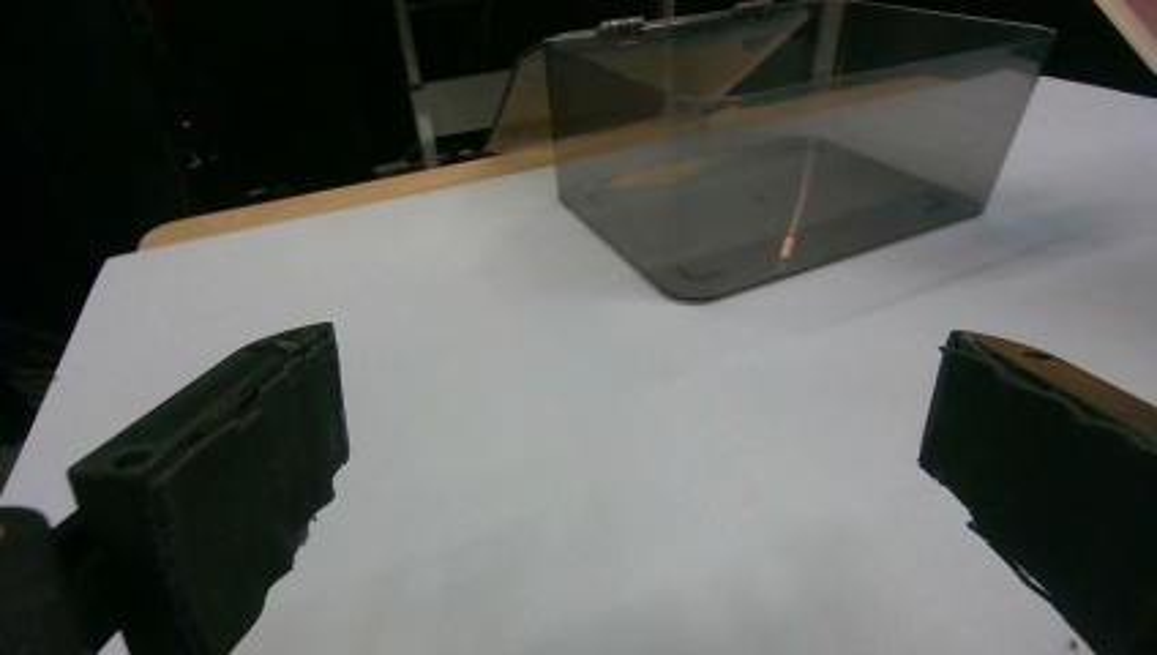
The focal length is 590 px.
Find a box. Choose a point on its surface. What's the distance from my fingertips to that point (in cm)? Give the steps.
Where the fingertips would meet: at (629, 367), depth: about 11.4 cm
Box: at (784, 132), depth: about 25.3 cm
Forward = object depth - fingertip depth = 25.3 - 11.4 = 13.9 cm
Right of the fingertips: about 7.8 cm
Down from the fingertips: about -9.1 cm
Total distance = sqrt(forward^2 + right^2 + down^2) = sqrt(13.9^2 + 7.8^2 + (-9.1)^2) = 18.4 cm
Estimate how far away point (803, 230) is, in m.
0.29
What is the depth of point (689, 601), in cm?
17.0
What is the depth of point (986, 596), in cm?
16.7
